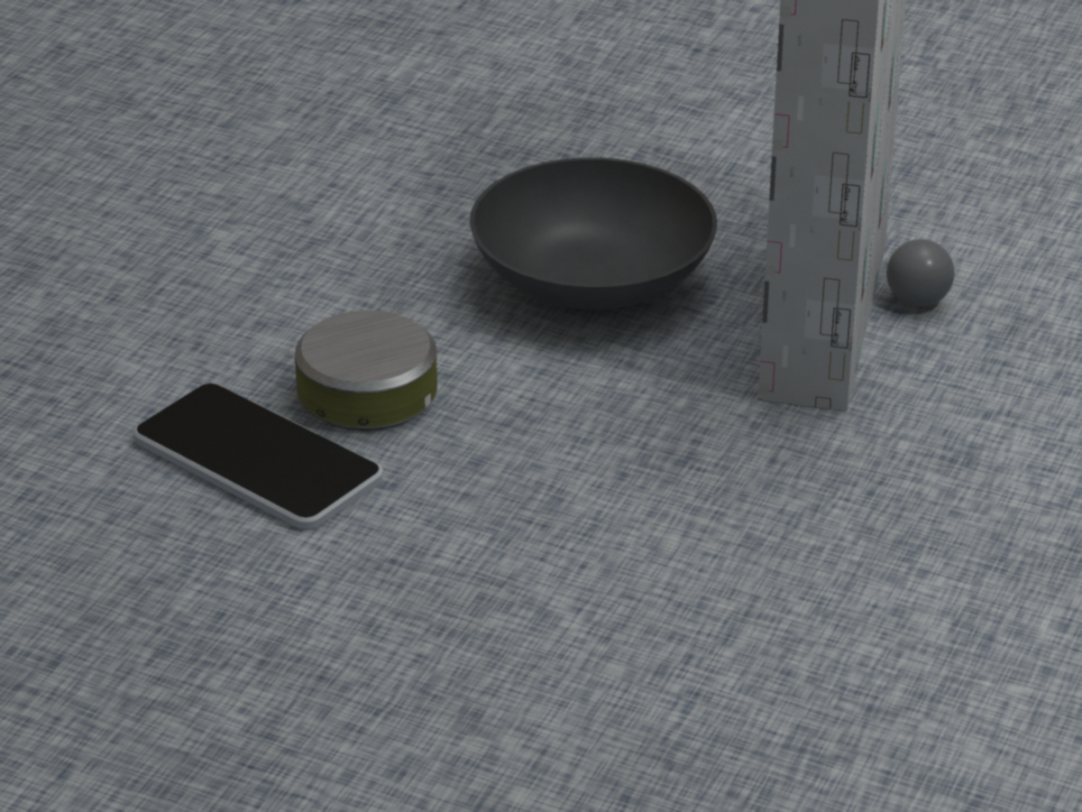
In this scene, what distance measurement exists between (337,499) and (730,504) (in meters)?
0.226

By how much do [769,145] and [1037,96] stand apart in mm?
207

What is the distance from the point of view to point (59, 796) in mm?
1508

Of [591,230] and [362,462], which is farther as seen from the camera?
[591,230]

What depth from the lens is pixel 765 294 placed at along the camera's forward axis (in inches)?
69.01

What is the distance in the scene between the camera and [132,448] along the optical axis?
1.754 metres

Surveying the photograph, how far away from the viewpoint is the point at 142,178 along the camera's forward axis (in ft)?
6.591

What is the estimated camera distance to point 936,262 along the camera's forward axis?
185.6 cm

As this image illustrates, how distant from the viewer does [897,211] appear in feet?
6.487

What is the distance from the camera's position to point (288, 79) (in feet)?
6.961

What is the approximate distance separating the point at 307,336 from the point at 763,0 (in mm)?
594

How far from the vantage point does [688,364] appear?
5.998ft

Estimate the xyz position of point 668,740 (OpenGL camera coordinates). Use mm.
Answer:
(66, -173, -1545)

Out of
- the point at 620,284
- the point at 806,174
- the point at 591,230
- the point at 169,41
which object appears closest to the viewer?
the point at 806,174

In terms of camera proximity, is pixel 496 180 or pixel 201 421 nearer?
pixel 201 421

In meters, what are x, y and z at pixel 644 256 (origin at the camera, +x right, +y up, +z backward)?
(0.067, 0.096, -1.922)

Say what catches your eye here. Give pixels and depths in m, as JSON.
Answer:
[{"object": "phone", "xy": [259, 456], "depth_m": 1.734}, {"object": "ball", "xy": [920, 272], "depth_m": 1.854}]

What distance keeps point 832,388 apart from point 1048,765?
0.329 m
